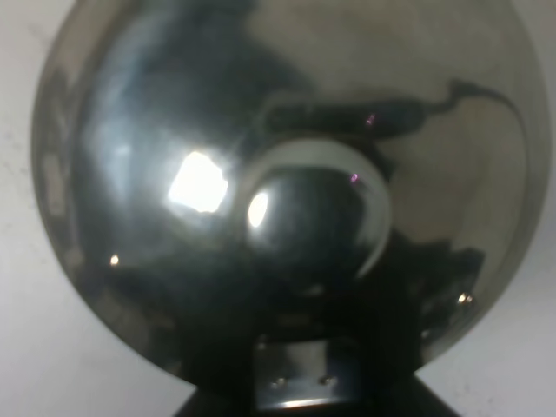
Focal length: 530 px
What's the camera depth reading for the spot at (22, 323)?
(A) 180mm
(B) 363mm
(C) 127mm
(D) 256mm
(A)
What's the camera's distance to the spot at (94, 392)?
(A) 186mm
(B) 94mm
(A)
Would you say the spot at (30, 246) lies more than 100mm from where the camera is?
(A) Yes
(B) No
(A)
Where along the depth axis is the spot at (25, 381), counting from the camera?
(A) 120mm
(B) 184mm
(B)
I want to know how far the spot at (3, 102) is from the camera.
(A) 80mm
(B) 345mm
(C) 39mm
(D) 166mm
(D)
